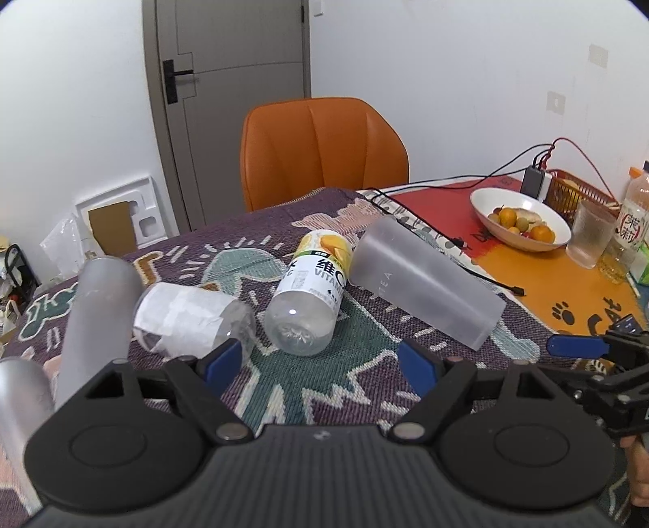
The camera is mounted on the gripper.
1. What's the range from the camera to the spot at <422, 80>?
about 87.0 cm
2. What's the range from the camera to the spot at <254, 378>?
about 25.1 cm
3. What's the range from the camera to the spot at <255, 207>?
about 63.4 cm
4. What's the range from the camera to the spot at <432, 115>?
about 91.3 cm
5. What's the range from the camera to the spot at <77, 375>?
about 17.7 cm
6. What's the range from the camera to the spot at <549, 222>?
about 44.6 cm
